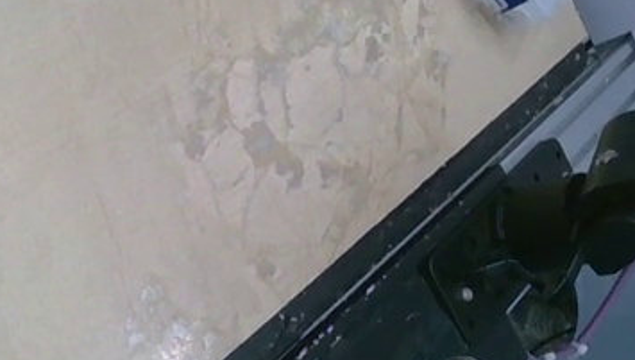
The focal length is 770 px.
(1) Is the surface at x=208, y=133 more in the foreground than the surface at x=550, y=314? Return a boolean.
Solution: True
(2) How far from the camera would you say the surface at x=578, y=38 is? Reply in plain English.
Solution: 73.2 centimetres or so.
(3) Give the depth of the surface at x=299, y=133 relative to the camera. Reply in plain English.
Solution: Somewhere near 48.0 centimetres.
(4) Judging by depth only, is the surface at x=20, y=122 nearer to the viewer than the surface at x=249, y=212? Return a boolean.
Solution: True
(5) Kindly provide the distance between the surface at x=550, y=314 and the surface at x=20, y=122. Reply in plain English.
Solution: I get 39.9 centimetres.
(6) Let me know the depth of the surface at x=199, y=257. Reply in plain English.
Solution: The depth is 41.3 centimetres.
